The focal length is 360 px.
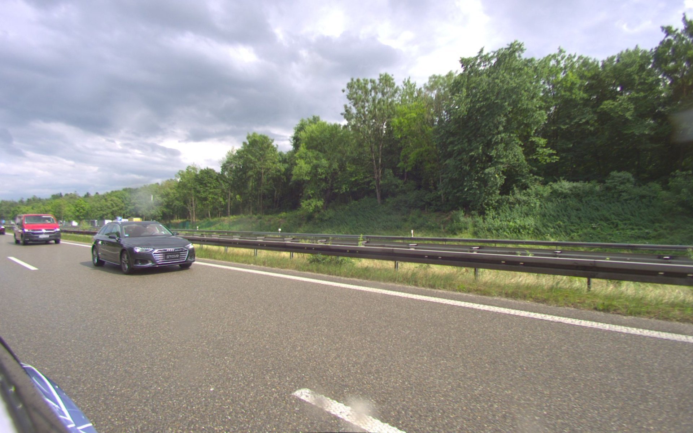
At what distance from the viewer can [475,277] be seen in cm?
765

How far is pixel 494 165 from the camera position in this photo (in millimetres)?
33986

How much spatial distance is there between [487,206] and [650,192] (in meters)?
11.8

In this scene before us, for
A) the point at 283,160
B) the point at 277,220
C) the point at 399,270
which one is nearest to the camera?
the point at 399,270

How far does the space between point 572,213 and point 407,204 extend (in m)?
16.7

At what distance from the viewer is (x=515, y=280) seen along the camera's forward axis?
7.28 meters

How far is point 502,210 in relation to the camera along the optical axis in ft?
108

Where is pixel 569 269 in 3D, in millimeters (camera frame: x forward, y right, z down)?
(6240, 3962, 910)

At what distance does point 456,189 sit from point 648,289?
1110 inches

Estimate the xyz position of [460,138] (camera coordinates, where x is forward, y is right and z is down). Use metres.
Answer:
(33.49, 11.10, -6.98)

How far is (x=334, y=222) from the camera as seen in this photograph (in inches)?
1767

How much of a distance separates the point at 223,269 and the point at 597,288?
9216mm

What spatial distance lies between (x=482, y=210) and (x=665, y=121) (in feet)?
70.6

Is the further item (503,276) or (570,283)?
(503,276)

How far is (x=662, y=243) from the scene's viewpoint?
2309cm

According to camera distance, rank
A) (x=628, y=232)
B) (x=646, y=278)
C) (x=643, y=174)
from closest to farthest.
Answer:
(x=646, y=278), (x=628, y=232), (x=643, y=174)

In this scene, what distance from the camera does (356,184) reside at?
5005 centimetres

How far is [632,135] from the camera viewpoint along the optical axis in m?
33.5

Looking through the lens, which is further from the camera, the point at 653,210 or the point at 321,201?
the point at 321,201

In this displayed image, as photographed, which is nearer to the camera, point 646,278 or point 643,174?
point 646,278

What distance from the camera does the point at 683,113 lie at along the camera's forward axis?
30.9 meters

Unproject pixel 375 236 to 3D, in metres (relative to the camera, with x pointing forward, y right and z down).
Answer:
(34.05, 3.28, 1.97)

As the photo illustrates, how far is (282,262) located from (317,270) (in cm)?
160
